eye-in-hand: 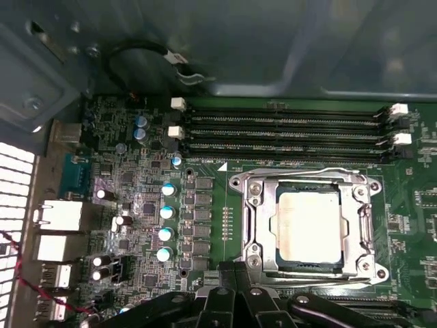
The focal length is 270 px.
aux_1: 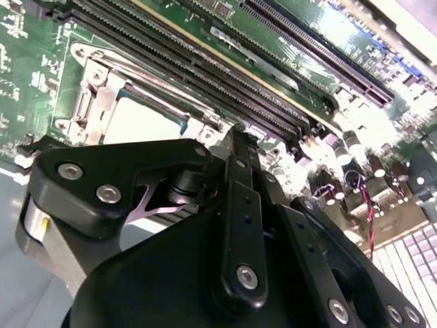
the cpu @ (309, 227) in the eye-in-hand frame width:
44 millimetres.
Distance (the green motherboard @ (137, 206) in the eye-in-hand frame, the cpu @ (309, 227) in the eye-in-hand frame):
113 millimetres.
